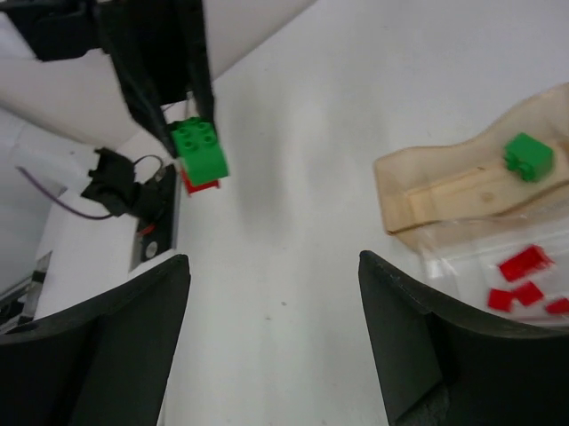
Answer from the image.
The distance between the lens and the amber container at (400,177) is 35.8 cm.
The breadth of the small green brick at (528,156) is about 4.3 cm.
